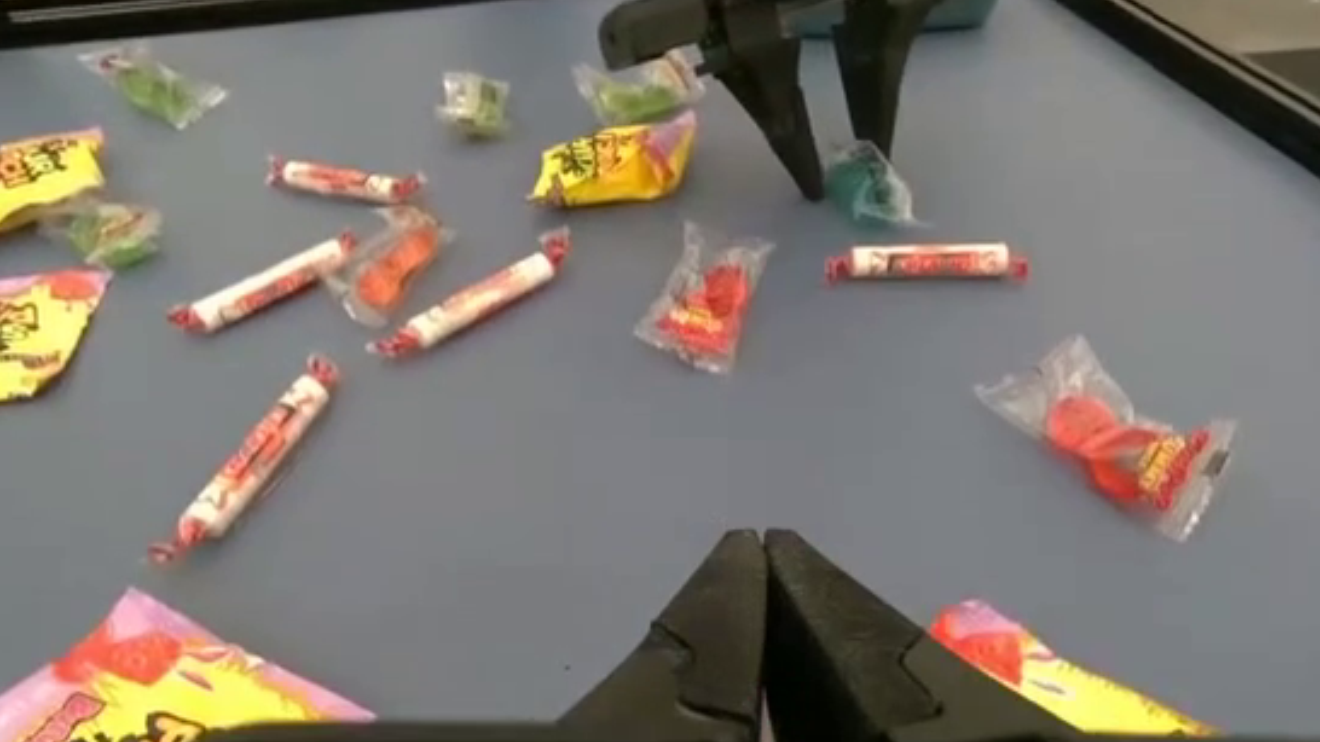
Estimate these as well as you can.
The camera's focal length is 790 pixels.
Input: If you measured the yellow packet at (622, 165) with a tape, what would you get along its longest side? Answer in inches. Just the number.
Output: 2.9
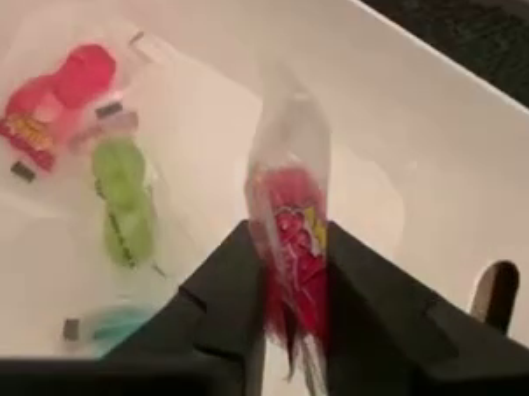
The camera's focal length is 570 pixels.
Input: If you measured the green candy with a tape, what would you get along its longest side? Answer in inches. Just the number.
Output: 1.9
